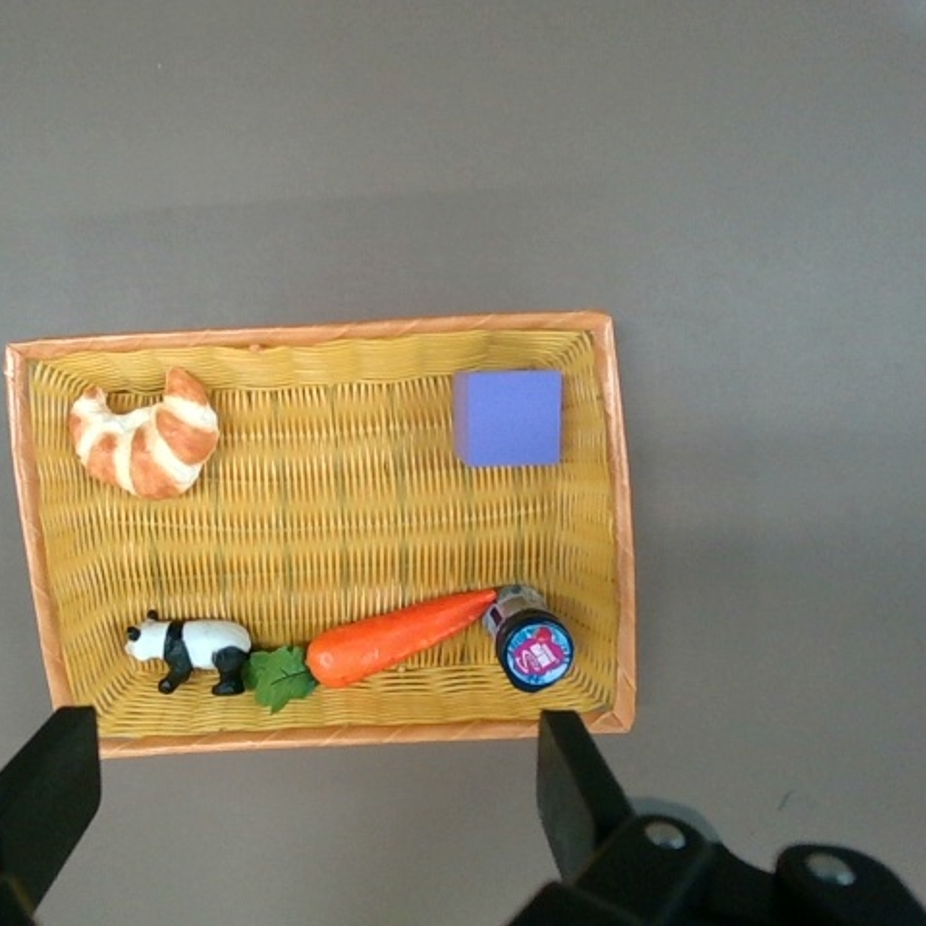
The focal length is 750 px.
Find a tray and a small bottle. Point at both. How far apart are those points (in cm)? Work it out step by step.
Tray: pixel (334, 510), depth ≈ 55.0 cm
Small bottle: pixel (533, 637), depth ≈ 47.3 cm
Gap across the image ≈ 15.0 cm
Depth gap = 55.0 − 47.3 = 7.7 cm
Total distance = √(gap across the image² + depth gap²) = √(15.0² + 7.7²) = 16.9 cm
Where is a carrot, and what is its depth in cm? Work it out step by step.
Pixel: (348, 654)
Edges: (311, 668), (497, 594)
Span in the image = √((497 − 311)² + (668 − 594)²) = 200 px
Physical span ≈ 14.3 cm
Distance = focal length × physical span / span in the image = 750 × 14.3 / 200 = 53.6 cm
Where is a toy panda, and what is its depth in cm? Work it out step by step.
Pixel: (190, 645)
Edges: (125, 646), (243, 664)
Span in the image = √((243 − 125)² + (664 − 646)²) = 119 px
Physical span ≈ 8.6 cm
Distance = focal length × physical span / span in the image = 750 × 8.6 / 119 = 54.2 cm
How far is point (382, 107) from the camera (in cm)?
52.5
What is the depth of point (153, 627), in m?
0.535
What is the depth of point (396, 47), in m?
0.521
